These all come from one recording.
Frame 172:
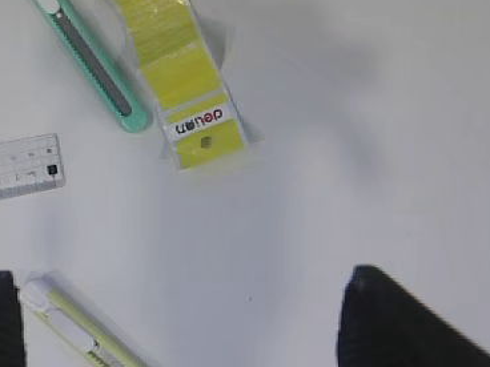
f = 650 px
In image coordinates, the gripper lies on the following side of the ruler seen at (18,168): right.
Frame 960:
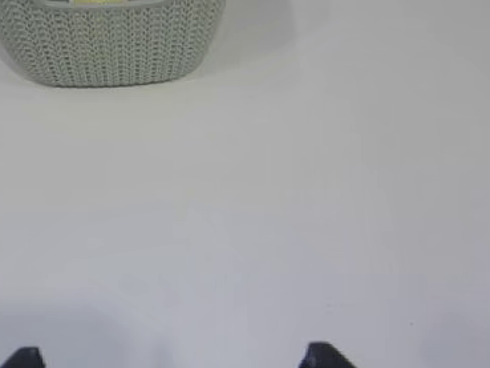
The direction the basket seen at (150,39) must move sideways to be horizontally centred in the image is right.
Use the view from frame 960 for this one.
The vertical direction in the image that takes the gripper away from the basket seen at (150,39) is down.
